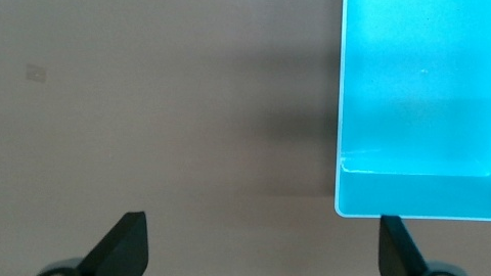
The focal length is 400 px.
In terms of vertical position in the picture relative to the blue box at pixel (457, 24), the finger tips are further down.
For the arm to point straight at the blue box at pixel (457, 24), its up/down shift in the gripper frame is 9.3 cm up.
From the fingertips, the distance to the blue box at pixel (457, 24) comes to 43.8 cm.
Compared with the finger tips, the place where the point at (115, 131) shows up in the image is higher.
